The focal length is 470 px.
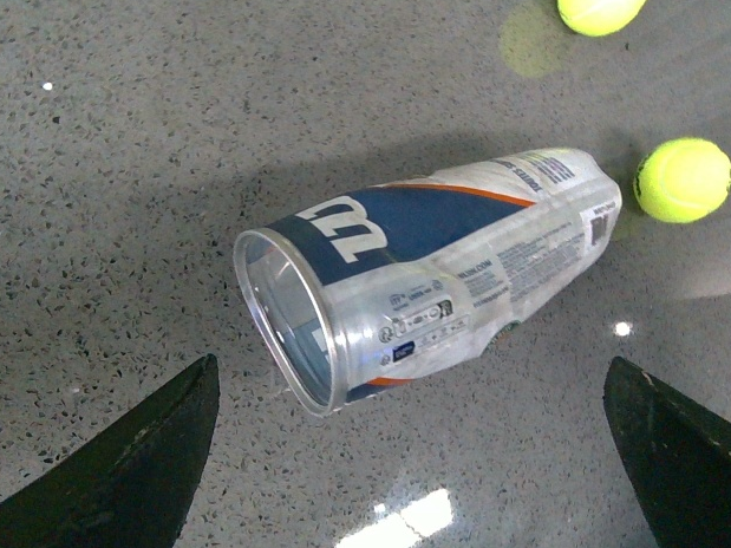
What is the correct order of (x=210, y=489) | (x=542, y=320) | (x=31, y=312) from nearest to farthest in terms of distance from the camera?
(x=31, y=312) → (x=210, y=489) → (x=542, y=320)

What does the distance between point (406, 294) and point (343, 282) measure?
2.5 centimetres

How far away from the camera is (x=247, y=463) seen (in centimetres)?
19.8

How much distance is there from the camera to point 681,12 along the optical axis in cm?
51.4

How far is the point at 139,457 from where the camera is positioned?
0.233 feet

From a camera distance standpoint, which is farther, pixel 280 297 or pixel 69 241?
pixel 280 297

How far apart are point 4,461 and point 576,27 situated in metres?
0.45

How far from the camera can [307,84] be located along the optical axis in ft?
0.82

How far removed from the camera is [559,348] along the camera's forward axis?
0.32 metres

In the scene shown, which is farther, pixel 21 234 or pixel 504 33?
pixel 504 33

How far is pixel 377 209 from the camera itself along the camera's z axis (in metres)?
0.19

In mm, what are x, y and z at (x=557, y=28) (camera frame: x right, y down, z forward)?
(157, -200, 383)

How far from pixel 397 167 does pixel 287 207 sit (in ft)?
0.25

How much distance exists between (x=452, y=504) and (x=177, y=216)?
7.88 inches

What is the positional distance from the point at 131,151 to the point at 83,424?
4.33 inches

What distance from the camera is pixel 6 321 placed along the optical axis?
16.4 centimetres

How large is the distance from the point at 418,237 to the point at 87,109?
145mm

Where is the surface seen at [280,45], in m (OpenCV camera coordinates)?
(-0.044, -0.119, 0.245)

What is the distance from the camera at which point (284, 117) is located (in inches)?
9.37

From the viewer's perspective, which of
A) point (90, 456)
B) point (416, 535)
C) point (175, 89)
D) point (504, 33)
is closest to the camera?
point (90, 456)

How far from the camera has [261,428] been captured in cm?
20.4

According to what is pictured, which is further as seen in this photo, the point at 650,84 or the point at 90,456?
the point at 650,84

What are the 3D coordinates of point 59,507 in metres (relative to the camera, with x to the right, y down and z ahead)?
(-0.040, 0.030, 0.060)
